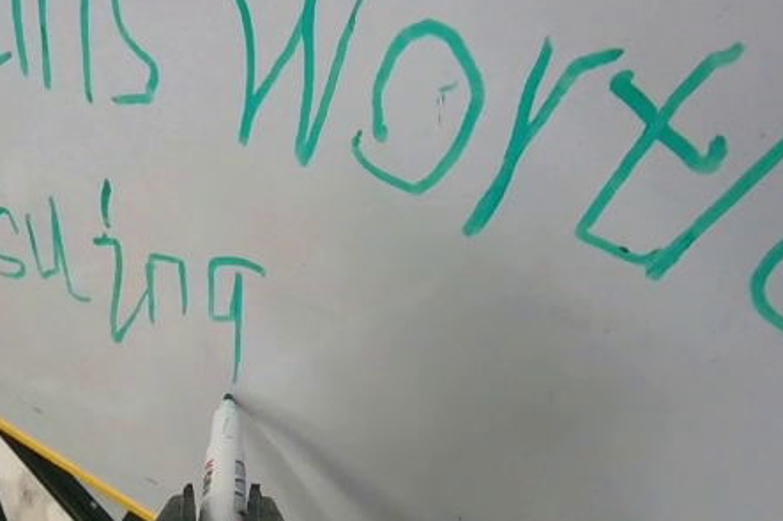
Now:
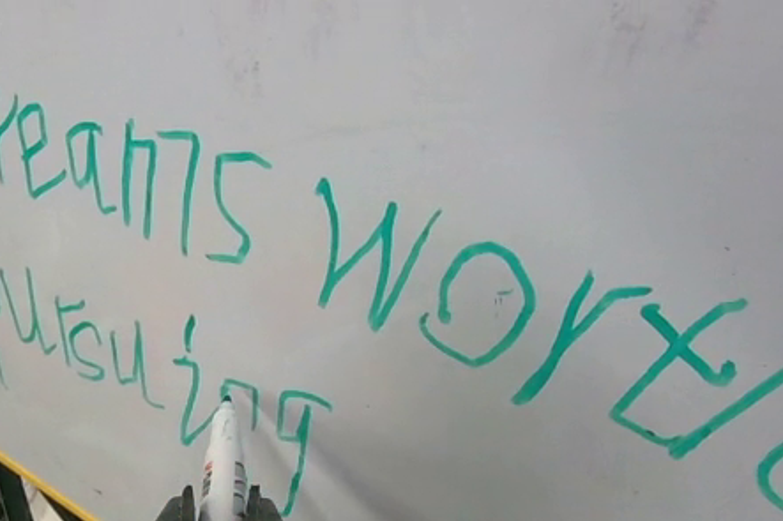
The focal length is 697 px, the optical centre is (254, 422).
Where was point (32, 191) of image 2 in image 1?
out of view
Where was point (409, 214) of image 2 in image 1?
[331, 0]
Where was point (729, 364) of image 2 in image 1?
[718, 141]
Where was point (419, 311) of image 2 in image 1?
[351, 130]
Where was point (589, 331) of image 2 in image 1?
[548, 122]
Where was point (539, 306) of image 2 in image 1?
[489, 99]
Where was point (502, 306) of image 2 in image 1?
[446, 106]
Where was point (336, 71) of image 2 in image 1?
out of view
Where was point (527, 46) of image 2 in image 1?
out of view
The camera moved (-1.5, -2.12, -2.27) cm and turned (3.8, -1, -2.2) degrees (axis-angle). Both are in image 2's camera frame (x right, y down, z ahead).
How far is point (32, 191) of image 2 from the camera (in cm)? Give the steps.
Match in image 1: out of view, so can't triangulate
Estimated depth ≈ 22.8 cm
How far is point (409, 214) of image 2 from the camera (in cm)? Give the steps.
Match in image 1: (331, 0)
Lens distortion: small
With the camera's turn undone = (331, 0) rotated by (-3.8, 1, 2.2) degrees = (355, 63)
Parallax in y = 63 - 214 = -151 px
Pixels from centre = 63 - 422 = -359 px
Depth = (focal length × move down - pixels from centre × move ahead) / parallax = (697 × (-2.12) - (-359) × (-2.27)) / (-151) = (-1477.64 - 814.93) / (-151) = -2292.57 / (-151) = 15.2 cm
